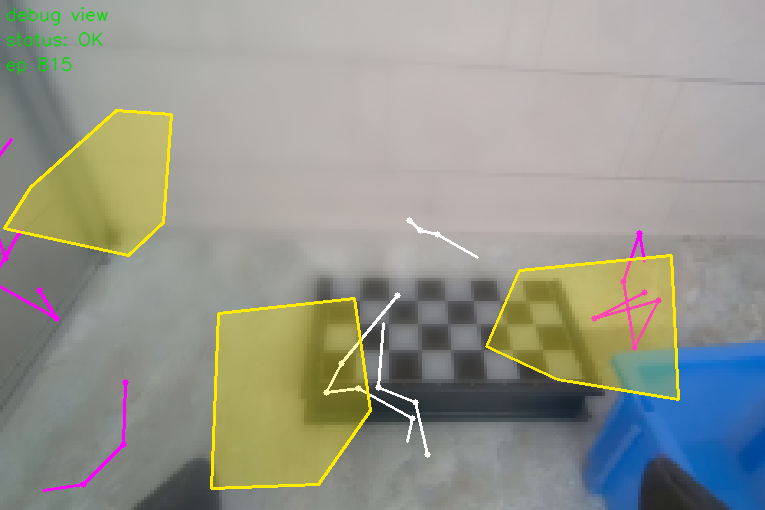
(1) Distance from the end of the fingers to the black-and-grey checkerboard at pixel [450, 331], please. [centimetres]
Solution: I estimate 30 centimetres.
